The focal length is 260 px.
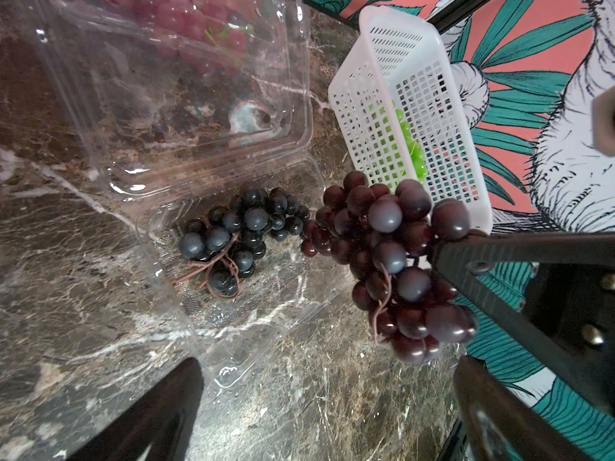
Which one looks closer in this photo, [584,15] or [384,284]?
[384,284]

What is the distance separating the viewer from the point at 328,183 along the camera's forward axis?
1.166ft

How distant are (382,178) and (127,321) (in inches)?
12.01

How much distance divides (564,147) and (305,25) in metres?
0.485

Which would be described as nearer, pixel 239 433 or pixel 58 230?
pixel 58 230

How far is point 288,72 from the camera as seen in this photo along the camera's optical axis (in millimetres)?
336

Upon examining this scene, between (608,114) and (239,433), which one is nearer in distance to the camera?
(608,114)

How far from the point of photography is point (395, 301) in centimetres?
13.3

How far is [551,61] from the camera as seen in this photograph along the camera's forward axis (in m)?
0.416

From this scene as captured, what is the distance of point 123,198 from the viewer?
0.686 feet

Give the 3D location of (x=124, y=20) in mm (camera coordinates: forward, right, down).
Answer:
(224, -153, -165)

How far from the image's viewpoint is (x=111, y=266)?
200mm

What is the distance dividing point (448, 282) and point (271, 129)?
0.259m

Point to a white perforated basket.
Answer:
[402,119]

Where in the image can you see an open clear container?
[274,287]

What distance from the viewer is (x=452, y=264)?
10.8 centimetres

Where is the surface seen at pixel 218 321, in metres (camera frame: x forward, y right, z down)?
(0.240, -0.079, 0.076)

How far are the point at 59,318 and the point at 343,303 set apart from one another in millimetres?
264

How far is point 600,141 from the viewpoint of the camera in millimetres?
109
